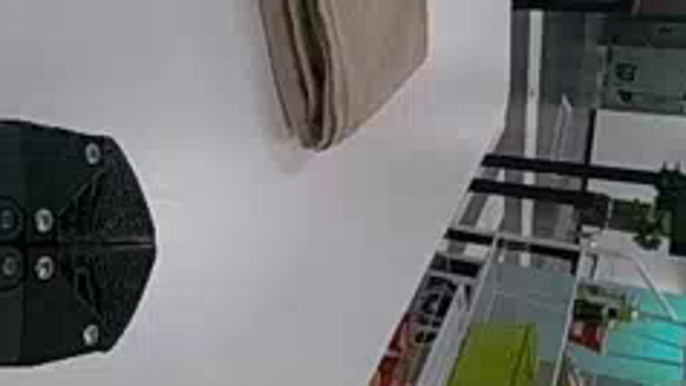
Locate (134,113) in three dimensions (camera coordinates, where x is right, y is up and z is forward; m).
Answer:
(-0.096, 0.036, 0.296)

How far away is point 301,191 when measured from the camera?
1.471 feet

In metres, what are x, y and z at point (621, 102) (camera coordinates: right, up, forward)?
(4.256, 1.381, 9.520)

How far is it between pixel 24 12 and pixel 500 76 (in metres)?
0.832

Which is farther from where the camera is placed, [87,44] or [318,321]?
[318,321]

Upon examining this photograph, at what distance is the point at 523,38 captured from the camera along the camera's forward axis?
5194mm

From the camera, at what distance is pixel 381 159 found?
1.914 ft

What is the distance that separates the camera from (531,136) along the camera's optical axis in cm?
623.4

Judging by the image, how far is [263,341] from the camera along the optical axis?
427 mm

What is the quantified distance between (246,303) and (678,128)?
10.185 m

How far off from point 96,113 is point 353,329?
1.178 feet

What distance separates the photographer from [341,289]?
0.535 m

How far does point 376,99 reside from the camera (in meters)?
0.471

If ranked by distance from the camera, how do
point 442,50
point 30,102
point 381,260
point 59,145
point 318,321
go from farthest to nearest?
point 442,50 > point 381,260 > point 318,321 > point 30,102 > point 59,145

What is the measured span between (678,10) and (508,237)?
8758mm

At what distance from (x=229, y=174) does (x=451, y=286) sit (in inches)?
87.78

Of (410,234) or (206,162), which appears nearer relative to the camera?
(206,162)

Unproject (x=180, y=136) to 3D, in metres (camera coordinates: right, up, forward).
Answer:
(-0.083, 0.028, 0.326)

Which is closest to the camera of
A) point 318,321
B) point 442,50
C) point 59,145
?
point 59,145

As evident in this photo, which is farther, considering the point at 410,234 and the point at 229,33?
the point at 410,234

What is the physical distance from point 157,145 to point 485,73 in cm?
66.3

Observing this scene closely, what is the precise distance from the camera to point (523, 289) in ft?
7.342

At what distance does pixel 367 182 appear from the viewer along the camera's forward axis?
55.7cm
